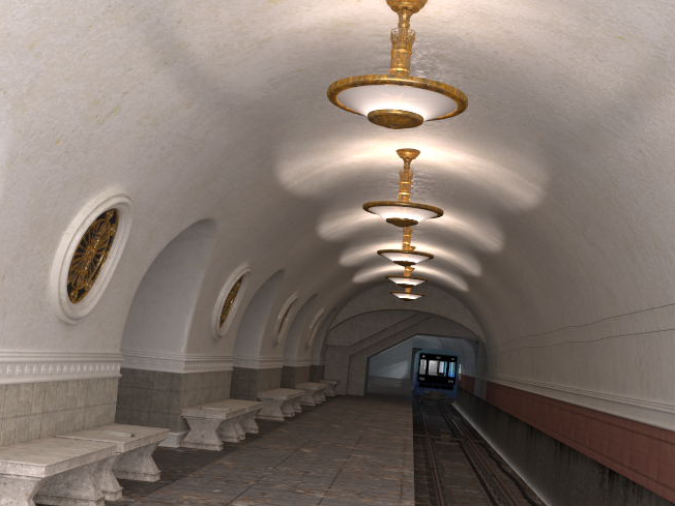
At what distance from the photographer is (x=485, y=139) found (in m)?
10.1

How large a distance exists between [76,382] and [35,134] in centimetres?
293

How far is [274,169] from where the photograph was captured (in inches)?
427

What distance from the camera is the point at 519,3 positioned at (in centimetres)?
638

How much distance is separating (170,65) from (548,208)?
19.6ft

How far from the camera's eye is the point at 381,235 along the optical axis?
1905 centimetres

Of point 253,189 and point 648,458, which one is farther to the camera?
point 253,189

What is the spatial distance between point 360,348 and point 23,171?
86.3 feet

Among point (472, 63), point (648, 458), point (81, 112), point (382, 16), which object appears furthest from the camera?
point (648, 458)

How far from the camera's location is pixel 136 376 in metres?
12.1

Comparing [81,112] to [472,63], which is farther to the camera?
[472,63]

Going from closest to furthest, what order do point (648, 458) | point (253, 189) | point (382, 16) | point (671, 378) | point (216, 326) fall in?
1. point (382, 16)
2. point (671, 378)
3. point (648, 458)
4. point (253, 189)
5. point (216, 326)

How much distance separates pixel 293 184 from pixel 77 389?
15.3ft

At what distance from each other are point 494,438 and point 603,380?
15826 millimetres

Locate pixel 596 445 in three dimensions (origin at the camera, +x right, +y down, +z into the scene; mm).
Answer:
(3532, 2622, 12390)

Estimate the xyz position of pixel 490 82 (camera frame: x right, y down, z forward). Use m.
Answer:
(1.35, -1.51, 8.20)

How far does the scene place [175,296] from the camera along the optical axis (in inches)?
477

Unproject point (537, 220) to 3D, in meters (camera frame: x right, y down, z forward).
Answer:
(2.67, -0.42, 12.28)

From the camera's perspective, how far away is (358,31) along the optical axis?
736cm

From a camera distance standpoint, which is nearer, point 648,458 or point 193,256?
point 648,458

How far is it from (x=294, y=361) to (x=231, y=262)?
11.4 metres

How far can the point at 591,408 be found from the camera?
12803mm

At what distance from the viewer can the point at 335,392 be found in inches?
1233
